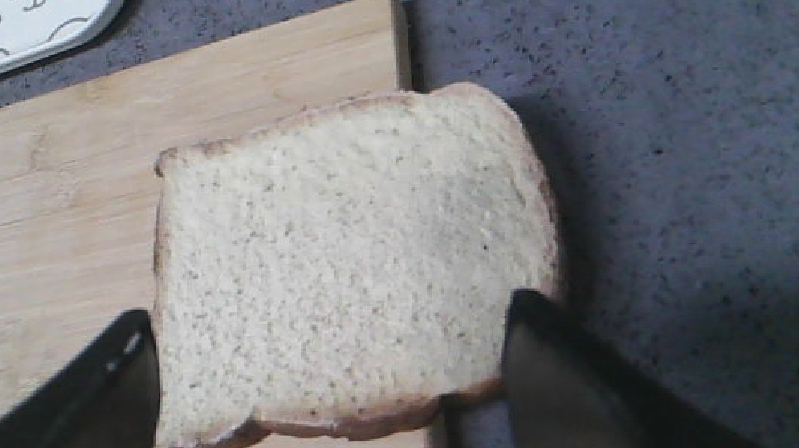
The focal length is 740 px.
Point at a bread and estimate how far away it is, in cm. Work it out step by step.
Position in the image: (348, 246)
Edges: (321, 110), (368, 436)
Size in pixels = sqrt((368 - 321)^2 + (436 - 110)^2) = 329 px
Real size: about 10.7 cm
Distance = focal length * real size / size in pixels = 740 * 10.7 / 329 = 24.1 cm
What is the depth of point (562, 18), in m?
0.27
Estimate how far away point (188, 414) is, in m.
0.23
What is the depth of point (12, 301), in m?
0.31
